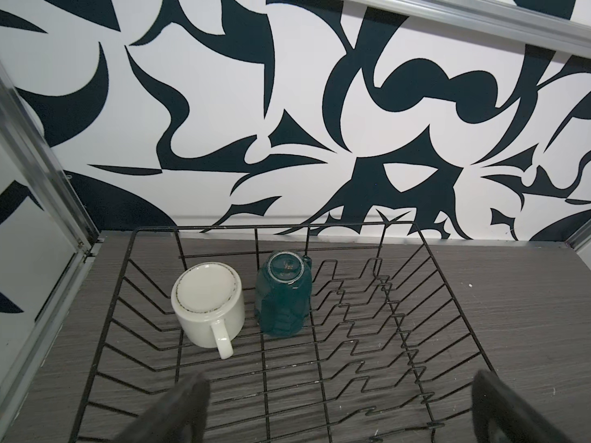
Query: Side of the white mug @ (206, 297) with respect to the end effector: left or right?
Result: left
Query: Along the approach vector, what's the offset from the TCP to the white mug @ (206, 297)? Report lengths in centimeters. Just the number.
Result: 20.6
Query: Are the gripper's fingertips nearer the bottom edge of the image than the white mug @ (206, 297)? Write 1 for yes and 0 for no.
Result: 1
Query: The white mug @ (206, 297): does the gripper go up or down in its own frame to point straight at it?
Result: down
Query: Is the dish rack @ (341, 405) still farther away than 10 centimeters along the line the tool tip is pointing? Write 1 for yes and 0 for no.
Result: 1
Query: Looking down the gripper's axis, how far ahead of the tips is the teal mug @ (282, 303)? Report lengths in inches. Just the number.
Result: 8.3
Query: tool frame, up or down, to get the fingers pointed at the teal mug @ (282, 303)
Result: down
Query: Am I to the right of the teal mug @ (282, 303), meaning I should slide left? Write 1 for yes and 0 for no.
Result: 1
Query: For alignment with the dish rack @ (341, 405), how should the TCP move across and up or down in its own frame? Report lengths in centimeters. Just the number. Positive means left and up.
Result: (-1.0, -28.9)
